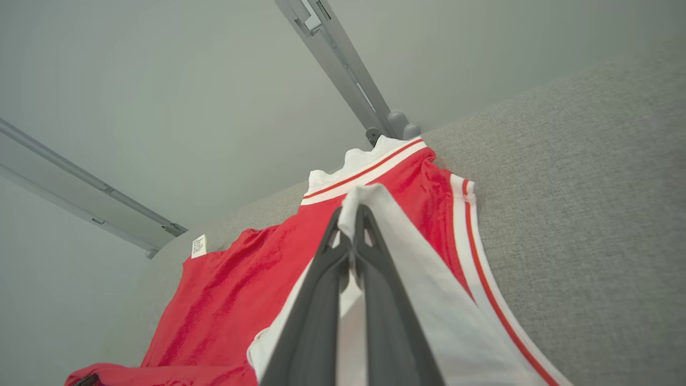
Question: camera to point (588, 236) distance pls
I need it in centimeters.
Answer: roughly 14.1 centimeters

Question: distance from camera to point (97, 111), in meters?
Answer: roughly 0.614 meters

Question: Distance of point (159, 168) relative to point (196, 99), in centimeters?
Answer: roughly 33.7 centimeters

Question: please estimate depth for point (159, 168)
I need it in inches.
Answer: roughly 30.4 inches

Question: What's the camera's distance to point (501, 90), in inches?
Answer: roughly 18.9 inches

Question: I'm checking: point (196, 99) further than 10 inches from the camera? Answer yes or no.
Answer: yes

